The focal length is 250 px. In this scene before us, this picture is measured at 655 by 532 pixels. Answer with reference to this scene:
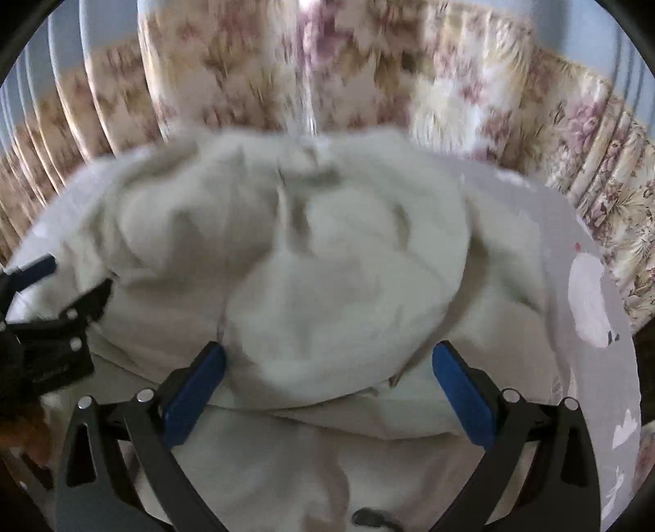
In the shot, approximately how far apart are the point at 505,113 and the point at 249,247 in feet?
1.258

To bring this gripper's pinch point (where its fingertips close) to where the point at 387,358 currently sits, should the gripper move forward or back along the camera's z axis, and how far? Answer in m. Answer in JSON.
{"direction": "back", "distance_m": 0.026}

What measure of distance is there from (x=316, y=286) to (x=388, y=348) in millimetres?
43

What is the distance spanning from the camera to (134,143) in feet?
1.219

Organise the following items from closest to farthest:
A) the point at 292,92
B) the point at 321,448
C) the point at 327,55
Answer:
the point at 321,448, the point at 327,55, the point at 292,92

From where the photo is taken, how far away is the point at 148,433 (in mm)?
42

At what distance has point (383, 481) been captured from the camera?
0.284ft

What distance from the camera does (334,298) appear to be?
4.48 inches

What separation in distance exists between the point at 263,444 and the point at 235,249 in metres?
0.100

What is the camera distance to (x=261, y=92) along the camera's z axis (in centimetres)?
36.2

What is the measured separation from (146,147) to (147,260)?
1.621ft

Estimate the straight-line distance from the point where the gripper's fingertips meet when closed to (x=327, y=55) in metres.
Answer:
0.347

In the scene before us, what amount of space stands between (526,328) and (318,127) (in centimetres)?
37.8

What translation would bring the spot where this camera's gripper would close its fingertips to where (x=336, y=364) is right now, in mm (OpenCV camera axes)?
(2, 4, -28)

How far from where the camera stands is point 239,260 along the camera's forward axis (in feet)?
0.419

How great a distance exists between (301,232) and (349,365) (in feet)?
0.239

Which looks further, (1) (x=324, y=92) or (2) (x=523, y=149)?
(2) (x=523, y=149)

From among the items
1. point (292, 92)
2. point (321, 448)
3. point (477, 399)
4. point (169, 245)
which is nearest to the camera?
point (477, 399)

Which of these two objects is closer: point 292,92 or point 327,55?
point 327,55

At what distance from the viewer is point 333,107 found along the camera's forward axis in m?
0.322

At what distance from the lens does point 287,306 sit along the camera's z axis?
11.2 cm

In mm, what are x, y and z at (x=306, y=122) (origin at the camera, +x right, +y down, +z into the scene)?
(-36, -240, 362)

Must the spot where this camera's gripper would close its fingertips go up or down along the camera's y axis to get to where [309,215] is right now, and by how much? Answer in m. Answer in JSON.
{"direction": "up", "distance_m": 0.067}

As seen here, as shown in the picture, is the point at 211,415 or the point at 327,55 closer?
the point at 211,415

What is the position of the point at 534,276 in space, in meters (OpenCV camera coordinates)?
(0.136, 0.005, 0.124)

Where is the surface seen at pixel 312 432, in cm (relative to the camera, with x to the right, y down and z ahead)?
(-0.7, 7.6, 9.9)

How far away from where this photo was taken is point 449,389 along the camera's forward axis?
0.084 m
